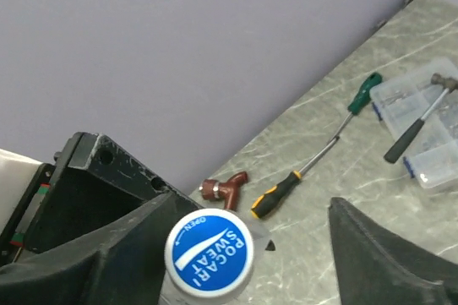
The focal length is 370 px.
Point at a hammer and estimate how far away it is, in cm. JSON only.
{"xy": [451, 84], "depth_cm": 54.2}
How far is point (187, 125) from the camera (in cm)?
64.0
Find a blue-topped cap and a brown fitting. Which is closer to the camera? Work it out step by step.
Blue-topped cap: pixel (209, 242), depth ≈ 11.8 cm
Brown fitting: pixel (217, 190), depth ≈ 65.2 cm
Compare the depths: 11.8 < 65.2
Closer to the camera: blue-topped cap
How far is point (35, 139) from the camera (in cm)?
51.3
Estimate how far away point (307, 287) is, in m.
0.528
